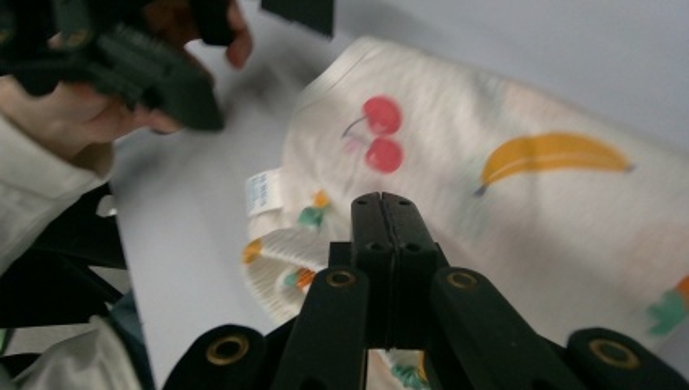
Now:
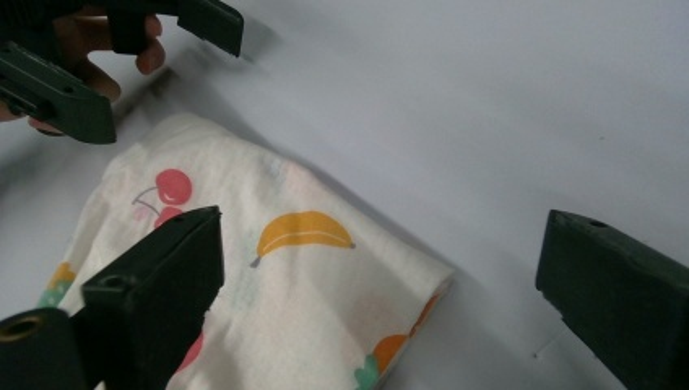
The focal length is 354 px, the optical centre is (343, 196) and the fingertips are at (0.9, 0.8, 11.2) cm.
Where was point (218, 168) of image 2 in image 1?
[428, 90]
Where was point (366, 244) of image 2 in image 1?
[652, 166]
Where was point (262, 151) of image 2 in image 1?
[475, 69]
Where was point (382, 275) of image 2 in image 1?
[683, 201]
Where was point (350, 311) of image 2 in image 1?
[630, 242]
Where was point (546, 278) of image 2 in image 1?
out of view
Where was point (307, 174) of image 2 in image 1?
[537, 92]
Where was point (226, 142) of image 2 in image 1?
[434, 60]
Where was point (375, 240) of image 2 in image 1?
[668, 160]
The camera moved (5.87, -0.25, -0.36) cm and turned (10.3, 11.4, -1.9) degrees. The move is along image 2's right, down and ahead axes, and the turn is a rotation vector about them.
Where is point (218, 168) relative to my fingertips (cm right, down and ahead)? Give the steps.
Same point in image 1: (428, 90)
Lens distortion: small
With the camera's turn undone = (428, 90) rotated by (-10.3, -11.4, 1.9) degrees = (356, 160)
Disparity in x = 356 - 218 = 138 px
Pixels from centre = 356 - 343 = 13 px
Depth = (focal length * move right - pixels from centre * move ahead) / disparity = (354 * 5.87 - 13 * (-0.36)) / 138 = (2077.98 - (-4.68)) / 138 = 2082.66 / 138 = 15.1 cm
Right of the camera = (x - centre x) * depth / focal length = (218 - 343) * 15.1 / 354 = -5.3 cm
Down from the camera = (y - centre y) * depth / focal length = (168 - 196) * 15.1 / 354 = -1.2 cm
Offset = (right, down, depth) - fingertips = (-5.3, -1.2, 15.1) - (0.9, 0.8, 11.2) = (-6.2, -2.0, 3.9) cm
Between the fingers? no
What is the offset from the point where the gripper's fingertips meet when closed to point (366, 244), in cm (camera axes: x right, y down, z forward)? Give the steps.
Same point in image 1: (652, 166)
Lens distortion: small
With the camera's turn undone = (652, 166) rotated by (-10.3, -11.4, 1.9) degrees = (545, 238)
Disparity in x = 545 - 366 = 179 px
Pixels from centre = 545 - 343 = 202 px
Depth = (focal length * move right - pixels from centre * move ahead) / disparity = (354 * 5.87 - 202 * (-0.36)) / 179 = (2077.98 - (-72.72)) / 179 = 2150.7 / 179 = 12.0 cm
Right of the camera = (x - centre x) * depth / focal length = (366 - 343) * 12.0 / 354 = 0.8 cm
Down from the camera = (y - centre y) * depth / focal length = (244 - 196) * 12.0 / 354 = 1.6 cm
Offset = (right, down, depth) - fingertips = (0.8, 1.6, 12.0) - (0.9, 0.8, 11.2) = (-0.1, 0.8, 0.8) cm
Between the fingers? maybe
